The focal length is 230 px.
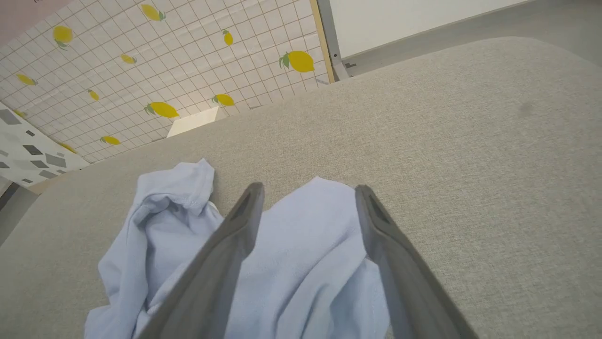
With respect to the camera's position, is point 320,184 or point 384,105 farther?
point 384,105

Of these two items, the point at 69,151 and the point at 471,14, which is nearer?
the point at 471,14

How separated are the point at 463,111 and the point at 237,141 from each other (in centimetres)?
29.1

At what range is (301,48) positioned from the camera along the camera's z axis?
0.732m

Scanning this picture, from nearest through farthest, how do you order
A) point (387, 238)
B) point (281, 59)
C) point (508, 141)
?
point (387, 238), point (508, 141), point (281, 59)

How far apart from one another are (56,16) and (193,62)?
386 mm

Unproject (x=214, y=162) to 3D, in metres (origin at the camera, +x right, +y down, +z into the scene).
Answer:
(-0.123, -0.010, 0.330)

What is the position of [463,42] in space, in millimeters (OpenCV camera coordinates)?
(600, -471, 836)

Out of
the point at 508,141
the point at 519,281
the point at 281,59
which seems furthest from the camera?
the point at 281,59

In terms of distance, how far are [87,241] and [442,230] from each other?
1.406ft

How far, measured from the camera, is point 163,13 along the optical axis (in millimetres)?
640

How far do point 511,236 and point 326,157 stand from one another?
17.5 centimetres

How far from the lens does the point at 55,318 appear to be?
24.5 cm

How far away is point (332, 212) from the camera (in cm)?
21.2

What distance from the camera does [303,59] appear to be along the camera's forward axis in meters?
0.760

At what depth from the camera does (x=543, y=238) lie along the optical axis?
16.4cm

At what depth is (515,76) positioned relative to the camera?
271 mm

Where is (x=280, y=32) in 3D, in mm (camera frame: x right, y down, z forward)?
(-64, -414, 696)

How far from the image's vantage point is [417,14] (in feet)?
2.725

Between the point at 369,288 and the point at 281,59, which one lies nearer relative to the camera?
the point at 369,288

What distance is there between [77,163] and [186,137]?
1.055 meters

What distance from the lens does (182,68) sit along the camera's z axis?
76.2cm

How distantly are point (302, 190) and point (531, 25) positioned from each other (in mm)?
1130
